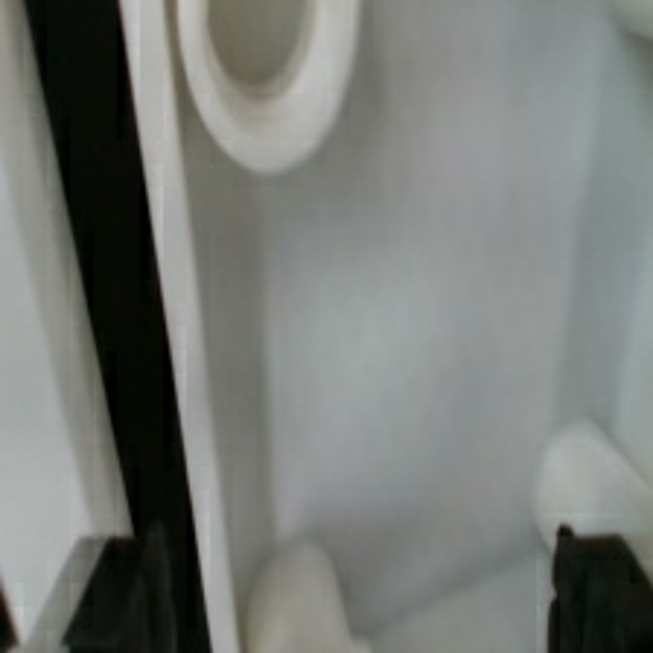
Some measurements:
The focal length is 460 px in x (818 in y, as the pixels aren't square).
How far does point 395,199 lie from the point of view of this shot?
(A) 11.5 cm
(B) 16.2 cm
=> (B)
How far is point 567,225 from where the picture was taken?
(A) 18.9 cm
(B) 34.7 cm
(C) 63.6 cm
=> (A)
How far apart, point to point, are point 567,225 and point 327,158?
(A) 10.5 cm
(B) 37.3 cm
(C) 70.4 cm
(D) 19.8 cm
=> (A)
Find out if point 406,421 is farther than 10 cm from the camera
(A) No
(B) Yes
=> (B)
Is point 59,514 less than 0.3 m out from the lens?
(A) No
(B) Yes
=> (B)
